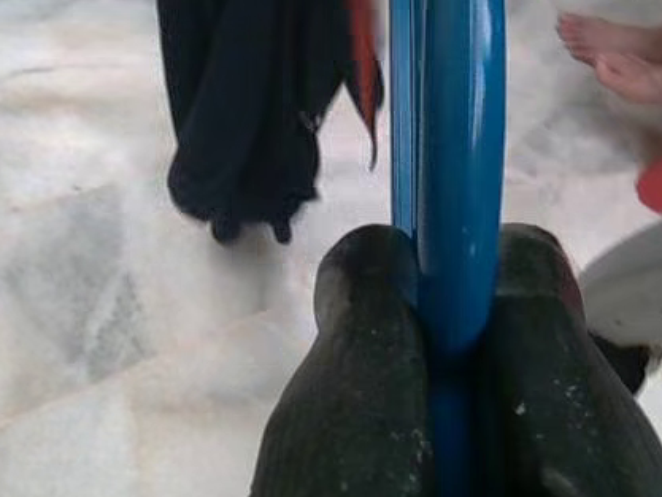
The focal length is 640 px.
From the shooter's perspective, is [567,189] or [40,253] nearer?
[40,253]

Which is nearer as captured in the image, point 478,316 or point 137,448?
point 478,316

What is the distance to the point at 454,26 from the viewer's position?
2.62 inches

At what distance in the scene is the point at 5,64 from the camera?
895 mm

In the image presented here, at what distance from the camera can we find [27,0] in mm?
926

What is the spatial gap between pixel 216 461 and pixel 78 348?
211mm

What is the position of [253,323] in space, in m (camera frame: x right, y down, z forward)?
(-0.094, 0.093, 0.798)

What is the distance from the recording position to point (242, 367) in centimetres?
77.8

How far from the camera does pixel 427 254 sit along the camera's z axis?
0.070 meters

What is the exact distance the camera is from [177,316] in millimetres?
794

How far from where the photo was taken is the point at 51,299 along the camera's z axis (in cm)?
79.0

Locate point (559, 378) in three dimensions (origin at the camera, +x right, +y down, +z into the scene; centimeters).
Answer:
(2.3, 1.3, 6.1)

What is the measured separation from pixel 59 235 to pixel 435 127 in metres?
0.827

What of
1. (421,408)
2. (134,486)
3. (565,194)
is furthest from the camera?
(565,194)

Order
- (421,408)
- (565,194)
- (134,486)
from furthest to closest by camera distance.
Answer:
(565,194) > (134,486) > (421,408)

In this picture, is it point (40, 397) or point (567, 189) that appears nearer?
point (40, 397)

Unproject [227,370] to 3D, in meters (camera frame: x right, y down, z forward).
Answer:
(-0.121, 0.147, 0.777)

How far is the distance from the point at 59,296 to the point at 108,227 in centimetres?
10.1

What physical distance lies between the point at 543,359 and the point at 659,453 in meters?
0.014

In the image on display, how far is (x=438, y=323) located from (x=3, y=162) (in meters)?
0.896

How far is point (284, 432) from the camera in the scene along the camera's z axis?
0.061 metres

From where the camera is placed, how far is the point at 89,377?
0.762 metres

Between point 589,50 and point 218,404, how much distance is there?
2.834ft
